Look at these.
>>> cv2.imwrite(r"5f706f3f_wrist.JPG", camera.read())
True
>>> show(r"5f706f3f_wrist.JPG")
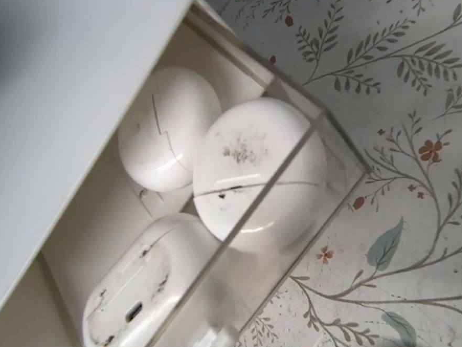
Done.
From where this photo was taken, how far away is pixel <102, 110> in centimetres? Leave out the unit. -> 13.2
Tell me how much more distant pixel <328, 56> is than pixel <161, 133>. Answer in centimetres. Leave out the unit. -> 10.8
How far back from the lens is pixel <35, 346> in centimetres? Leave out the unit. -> 16.6
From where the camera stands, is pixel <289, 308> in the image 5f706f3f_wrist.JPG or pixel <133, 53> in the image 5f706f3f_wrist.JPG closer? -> pixel <133, 53> in the image 5f706f3f_wrist.JPG
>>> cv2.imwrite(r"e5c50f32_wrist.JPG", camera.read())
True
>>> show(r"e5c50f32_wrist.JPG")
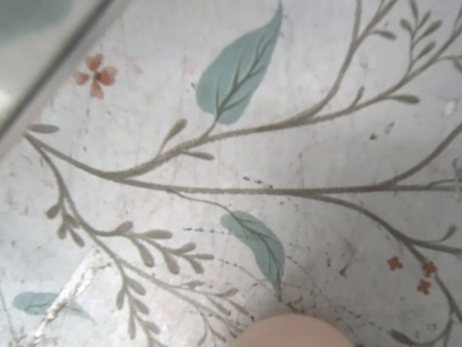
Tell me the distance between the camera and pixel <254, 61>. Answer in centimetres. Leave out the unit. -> 9.9
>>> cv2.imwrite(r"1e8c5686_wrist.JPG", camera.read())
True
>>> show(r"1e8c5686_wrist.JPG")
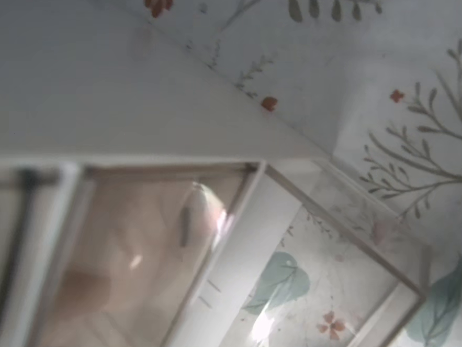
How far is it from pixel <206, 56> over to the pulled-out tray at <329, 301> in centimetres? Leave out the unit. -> 10.5
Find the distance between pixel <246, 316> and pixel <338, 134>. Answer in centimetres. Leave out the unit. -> 8.1
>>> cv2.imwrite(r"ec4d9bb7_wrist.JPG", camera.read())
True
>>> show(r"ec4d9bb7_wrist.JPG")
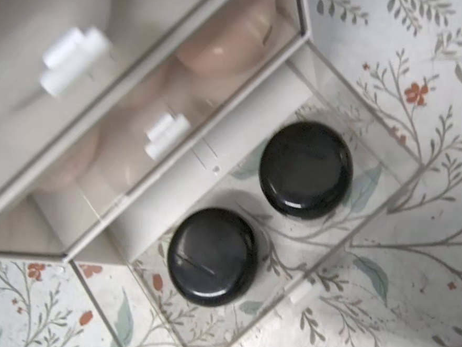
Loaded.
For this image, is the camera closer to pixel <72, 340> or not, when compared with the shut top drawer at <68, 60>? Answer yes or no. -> no
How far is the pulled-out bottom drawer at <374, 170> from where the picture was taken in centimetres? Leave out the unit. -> 18.8
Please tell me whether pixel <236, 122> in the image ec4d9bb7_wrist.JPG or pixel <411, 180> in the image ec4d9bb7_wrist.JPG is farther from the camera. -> pixel <236, 122> in the image ec4d9bb7_wrist.JPG
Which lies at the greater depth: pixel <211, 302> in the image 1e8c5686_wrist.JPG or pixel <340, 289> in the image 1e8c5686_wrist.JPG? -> pixel <211, 302> in the image 1e8c5686_wrist.JPG
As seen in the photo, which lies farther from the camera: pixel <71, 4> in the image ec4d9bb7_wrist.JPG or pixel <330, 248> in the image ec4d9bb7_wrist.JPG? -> pixel <330, 248> in the image ec4d9bb7_wrist.JPG
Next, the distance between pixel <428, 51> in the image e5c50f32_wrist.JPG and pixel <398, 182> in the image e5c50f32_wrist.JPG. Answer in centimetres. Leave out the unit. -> 3.3
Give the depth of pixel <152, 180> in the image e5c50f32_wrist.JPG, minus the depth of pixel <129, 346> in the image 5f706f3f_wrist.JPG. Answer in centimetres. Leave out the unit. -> -2.0
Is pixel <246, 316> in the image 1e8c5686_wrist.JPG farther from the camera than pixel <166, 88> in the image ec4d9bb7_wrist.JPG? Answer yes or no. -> no
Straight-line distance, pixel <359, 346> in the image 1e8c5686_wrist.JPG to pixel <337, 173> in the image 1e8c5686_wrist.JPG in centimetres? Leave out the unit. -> 6.2
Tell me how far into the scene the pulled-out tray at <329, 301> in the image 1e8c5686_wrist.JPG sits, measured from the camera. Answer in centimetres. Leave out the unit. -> 12.7
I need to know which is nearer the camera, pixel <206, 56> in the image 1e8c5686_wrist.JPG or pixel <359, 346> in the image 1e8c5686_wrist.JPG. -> pixel <359, 346> in the image 1e8c5686_wrist.JPG
